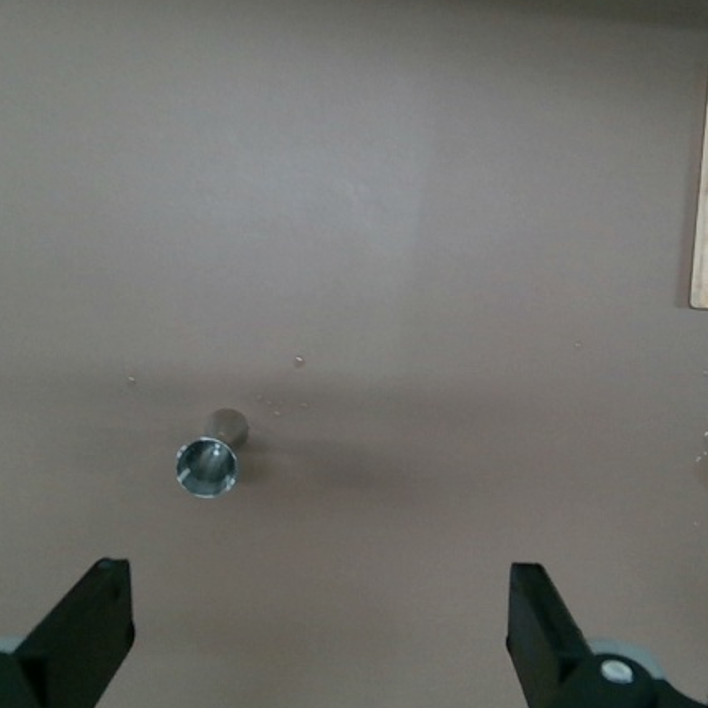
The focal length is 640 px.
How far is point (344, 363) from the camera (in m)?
0.612
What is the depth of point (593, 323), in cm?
62.8
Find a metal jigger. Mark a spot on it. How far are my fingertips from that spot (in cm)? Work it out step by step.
Where the fingertips would meet: at (324, 572), depth: about 16.4 cm
Metal jigger: at (205, 464), depth: about 53.5 cm
Ahead = object depth - fingertip depth = 53.5 - 16.4 = 37.1 cm
Right of the fingertips: about -12.2 cm
Down from the fingertips: about 5.0 cm
Distance = sqrt(ahead^2 + right^2 + down^2) = sqrt(37.1^2 + (-12.2)^2 + 5.0^2) = 39.4 cm
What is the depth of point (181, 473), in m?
0.510
